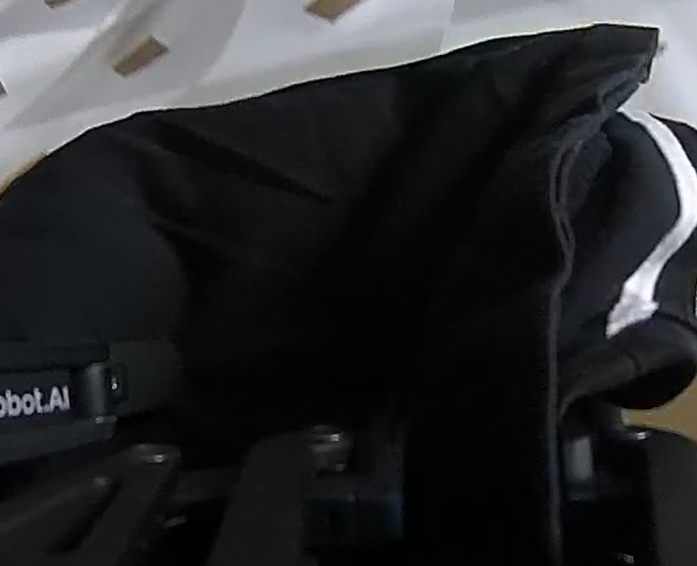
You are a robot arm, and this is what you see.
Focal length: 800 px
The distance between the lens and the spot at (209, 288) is 196 millimeters.
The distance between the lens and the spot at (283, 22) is 558 millimeters.
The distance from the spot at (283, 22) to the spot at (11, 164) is 218 millimeters.
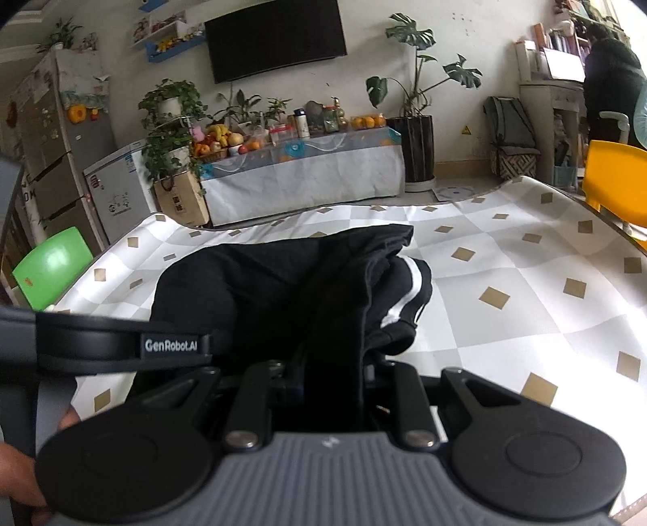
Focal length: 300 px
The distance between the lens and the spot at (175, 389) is 75 millimeters.
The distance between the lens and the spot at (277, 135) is 1709 millimeters.
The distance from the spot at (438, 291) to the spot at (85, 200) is 2305 millimeters.
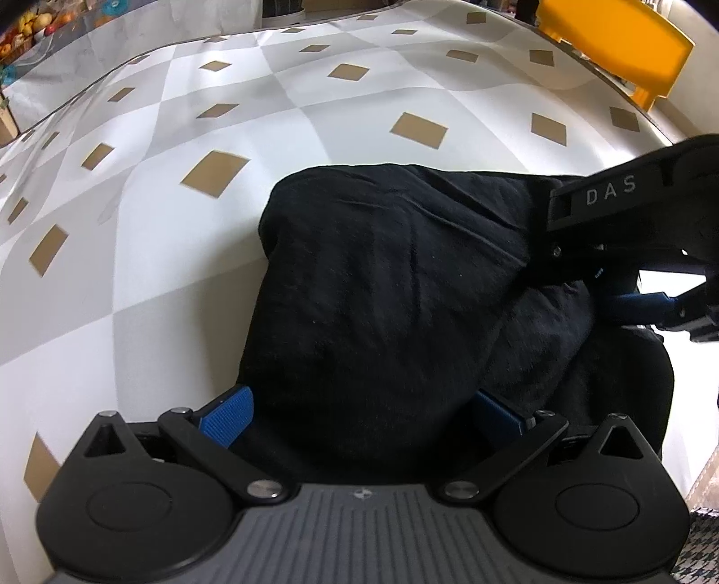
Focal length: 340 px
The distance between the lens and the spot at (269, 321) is 138 millimeters.
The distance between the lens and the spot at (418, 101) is 285 millimeters.
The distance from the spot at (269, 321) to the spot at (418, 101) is 277 millimeters.
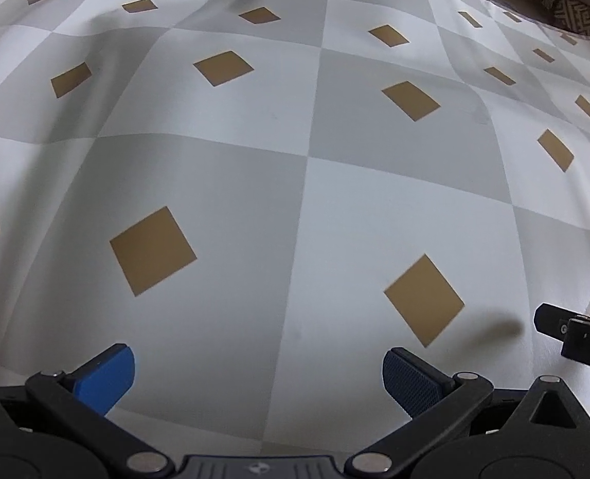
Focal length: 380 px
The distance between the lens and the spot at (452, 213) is 261 millimeters.
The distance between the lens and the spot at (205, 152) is 259 millimeters.
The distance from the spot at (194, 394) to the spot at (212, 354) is 23 millimeters.
